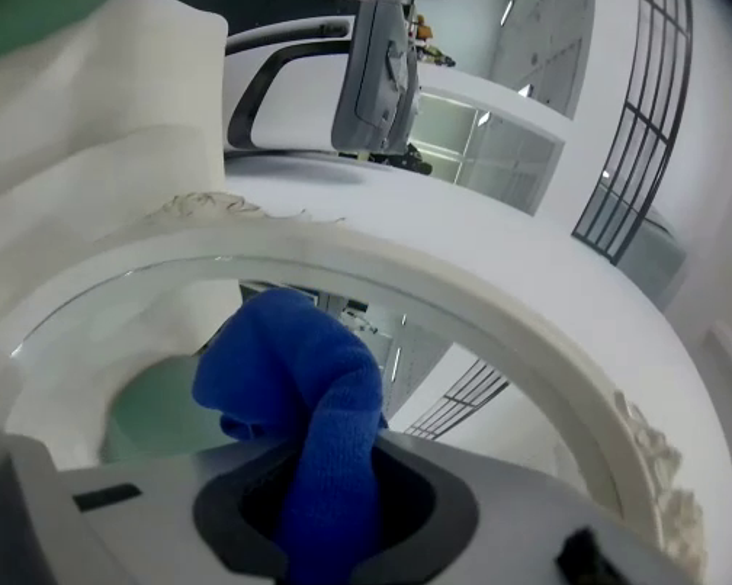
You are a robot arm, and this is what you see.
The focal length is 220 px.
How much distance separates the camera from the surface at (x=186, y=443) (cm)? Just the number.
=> 32.1
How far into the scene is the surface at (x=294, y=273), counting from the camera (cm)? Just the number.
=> 23.5
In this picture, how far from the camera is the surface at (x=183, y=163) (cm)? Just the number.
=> 29.2
